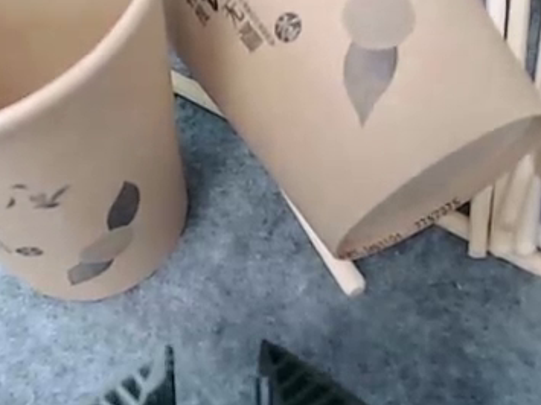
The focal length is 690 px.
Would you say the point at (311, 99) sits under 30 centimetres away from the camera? yes
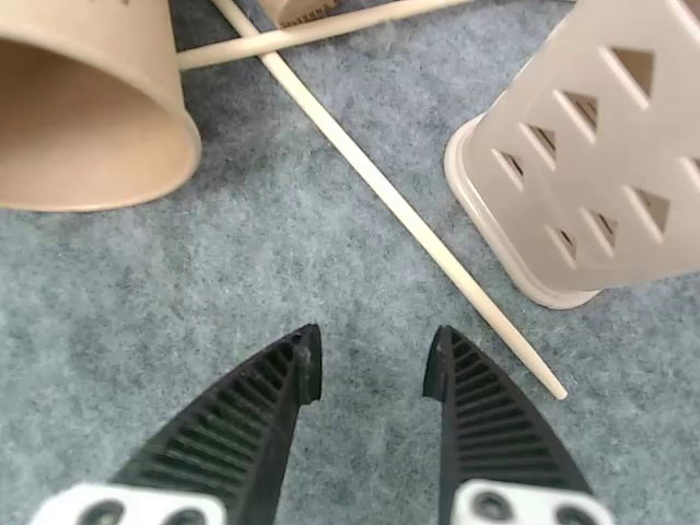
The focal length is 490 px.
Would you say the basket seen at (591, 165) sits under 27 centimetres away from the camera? yes
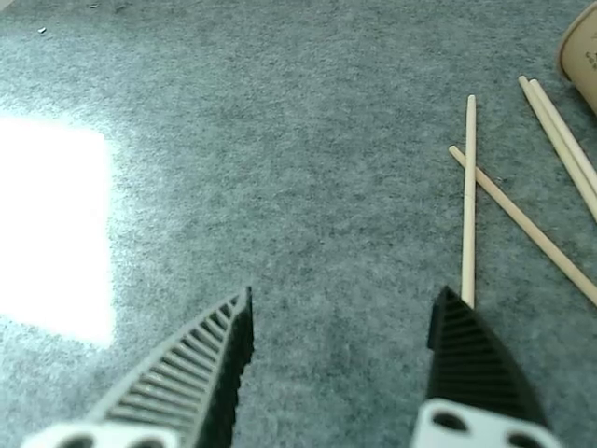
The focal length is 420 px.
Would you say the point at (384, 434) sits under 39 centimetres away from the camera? yes
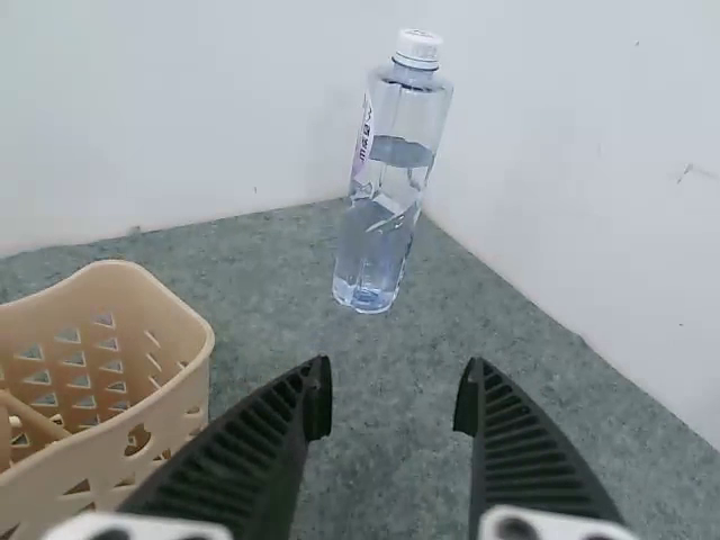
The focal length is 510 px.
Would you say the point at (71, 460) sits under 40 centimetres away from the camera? yes
